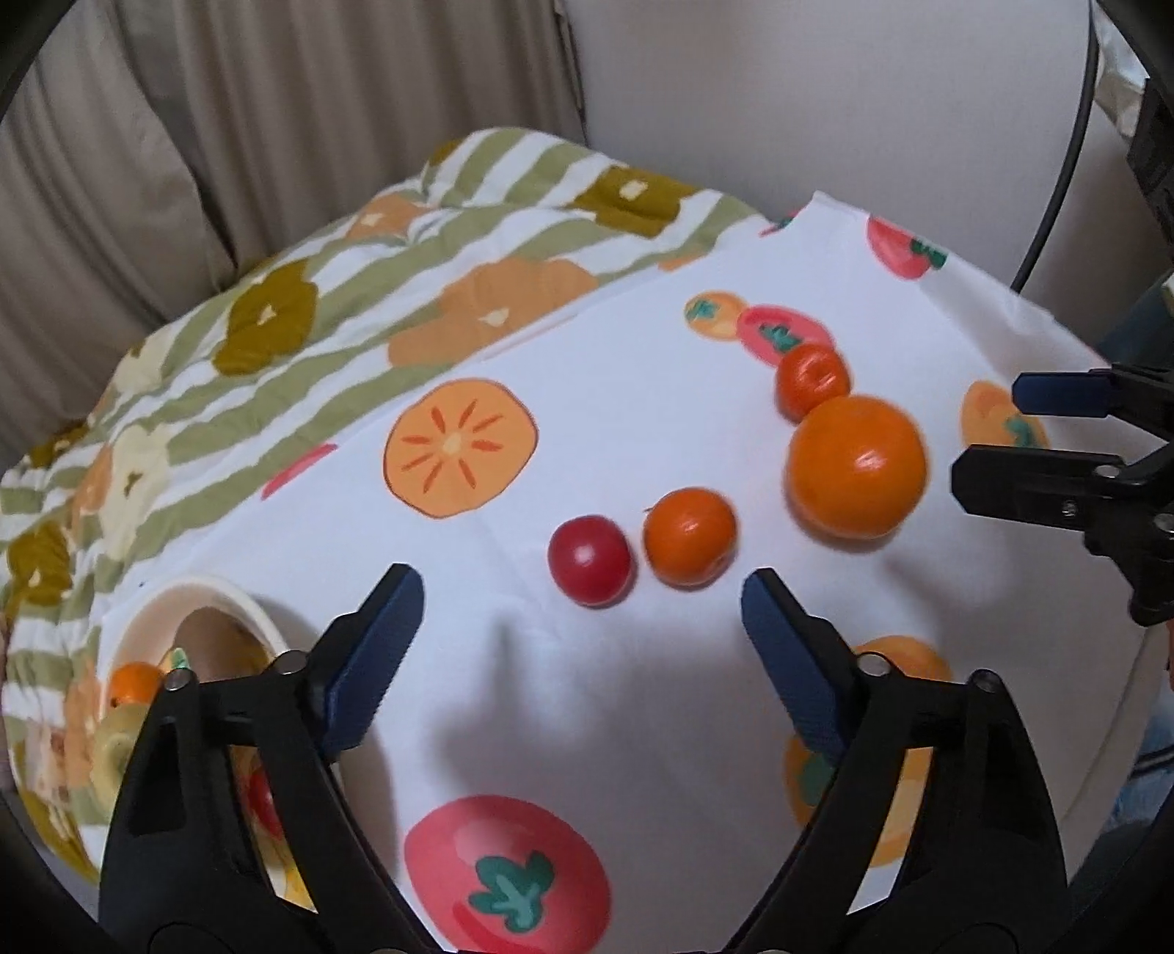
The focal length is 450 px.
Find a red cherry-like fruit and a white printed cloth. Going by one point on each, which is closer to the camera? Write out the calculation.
Red cherry-like fruit: pixel (591, 559), depth: about 15.6 cm
White printed cloth: pixel (624, 410), depth: about 22.3 cm
Compare the depths: 15.6 < 22.3
Closer: red cherry-like fruit
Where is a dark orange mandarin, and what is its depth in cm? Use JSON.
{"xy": [811, 380], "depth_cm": 18.6}
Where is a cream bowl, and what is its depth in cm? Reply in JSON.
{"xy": [249, 613], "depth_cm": 14.2}
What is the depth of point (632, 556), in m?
0.178
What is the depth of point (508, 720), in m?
0.145
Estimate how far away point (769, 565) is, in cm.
16.7
